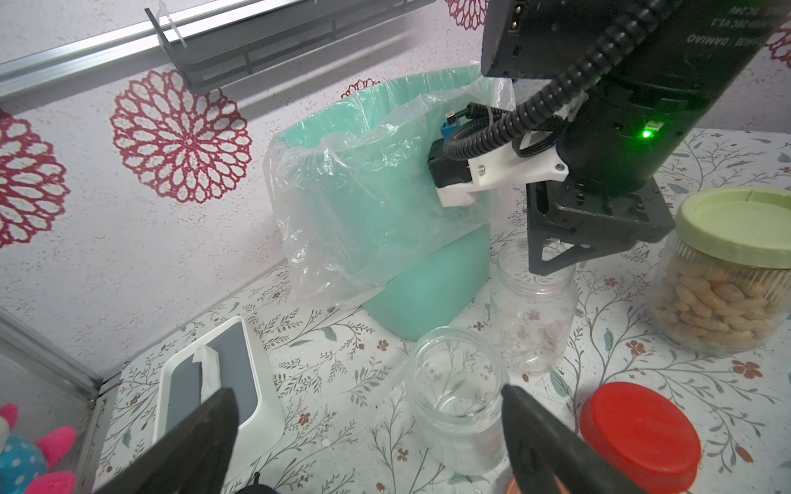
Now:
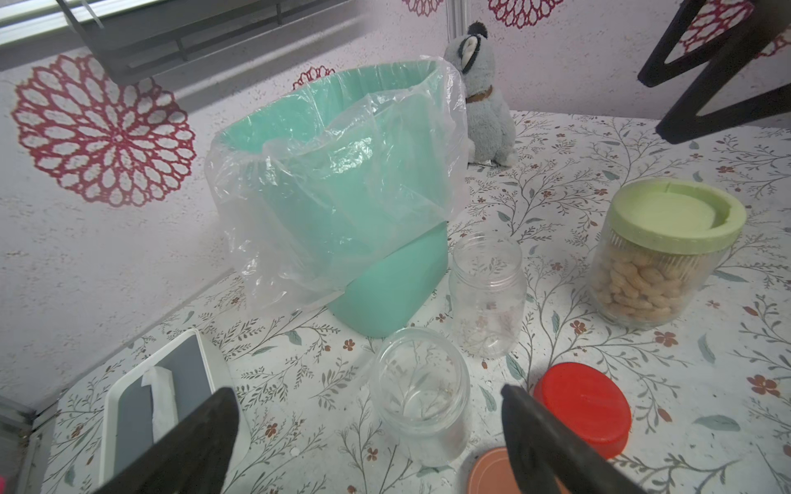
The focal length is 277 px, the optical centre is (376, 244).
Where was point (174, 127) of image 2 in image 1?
[235, 133]
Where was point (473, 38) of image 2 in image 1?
hidden
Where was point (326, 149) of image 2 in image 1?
[380, 144]
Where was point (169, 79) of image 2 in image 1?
[234, 90]
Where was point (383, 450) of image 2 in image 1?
[414, 452]
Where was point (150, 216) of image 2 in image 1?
[208, 212]
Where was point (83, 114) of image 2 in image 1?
[163, 120]
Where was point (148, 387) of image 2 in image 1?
[199, 363]
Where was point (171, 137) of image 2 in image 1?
[231, 142]
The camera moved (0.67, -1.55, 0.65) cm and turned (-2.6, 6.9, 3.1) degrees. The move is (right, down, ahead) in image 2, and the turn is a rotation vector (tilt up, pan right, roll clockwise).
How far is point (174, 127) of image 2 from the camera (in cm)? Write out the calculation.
In image 1: (235, 133)
Lens distortion: small
With the camera's turn undone = (235, 133) rotated by (2.6, -6.9, -3.1) degrees = (180, 119)
Parallax in y = 119 - 127 = -8 px, too small to triangulate
Estimated depth ~ 46.4 cm
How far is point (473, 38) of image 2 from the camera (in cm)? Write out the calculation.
In image 1: hidden, so can't triangulate
Estimated depth ~ 49.1 cm
